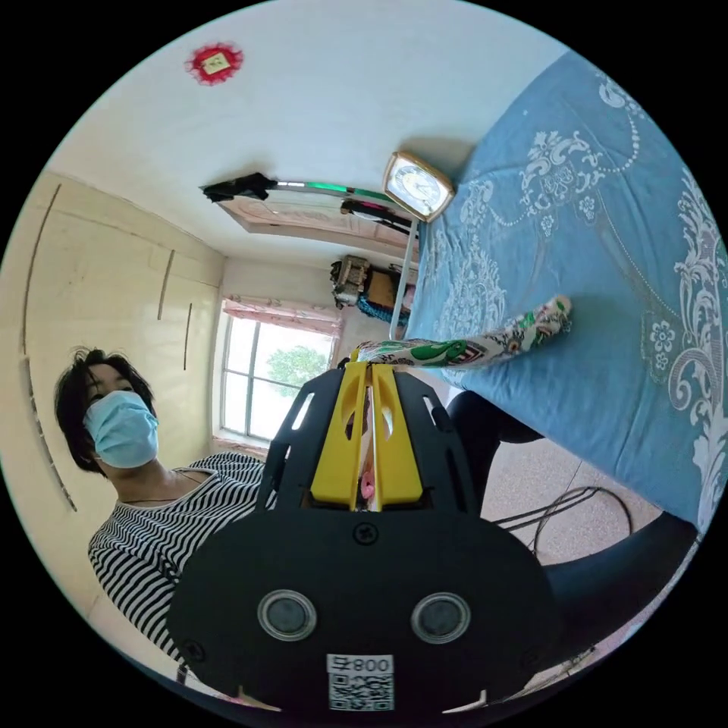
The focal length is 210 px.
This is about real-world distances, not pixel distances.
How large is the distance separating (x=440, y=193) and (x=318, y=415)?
56.54 inches

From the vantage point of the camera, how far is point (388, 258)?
8.669ft

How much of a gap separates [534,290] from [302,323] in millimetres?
3727

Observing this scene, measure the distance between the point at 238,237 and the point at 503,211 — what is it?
3.41 metres

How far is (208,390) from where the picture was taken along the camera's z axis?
3703 mm

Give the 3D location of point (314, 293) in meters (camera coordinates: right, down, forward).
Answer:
(-0.949, -1.372, 3.595)

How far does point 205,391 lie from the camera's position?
3.60 meters

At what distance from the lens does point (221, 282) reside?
3441 mm

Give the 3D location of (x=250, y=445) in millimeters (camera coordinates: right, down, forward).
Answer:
(-2562, 1654, 4093)

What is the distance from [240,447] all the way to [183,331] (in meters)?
2.68

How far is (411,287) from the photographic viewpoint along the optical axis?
2.84 m

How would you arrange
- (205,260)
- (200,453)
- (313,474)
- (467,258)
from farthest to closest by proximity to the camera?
(200,453), (205,260), (467,258), (313,474)

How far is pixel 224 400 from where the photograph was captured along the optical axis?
4148 mm

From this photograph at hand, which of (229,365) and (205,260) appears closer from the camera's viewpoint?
(205,260)

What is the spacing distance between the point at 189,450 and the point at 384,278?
479.5 cm

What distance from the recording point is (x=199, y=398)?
11.167 ft

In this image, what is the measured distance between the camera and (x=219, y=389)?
13.172ft

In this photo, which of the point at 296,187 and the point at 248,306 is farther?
the point at 248,306

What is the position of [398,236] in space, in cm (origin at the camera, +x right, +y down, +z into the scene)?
(35.1, -149.5, 211.5)

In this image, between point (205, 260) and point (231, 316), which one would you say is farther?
point (231, 316)

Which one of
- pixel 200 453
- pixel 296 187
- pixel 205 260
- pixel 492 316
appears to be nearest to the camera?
pixel 492 316

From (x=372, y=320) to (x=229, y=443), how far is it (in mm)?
4051

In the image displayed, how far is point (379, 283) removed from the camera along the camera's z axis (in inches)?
118.25
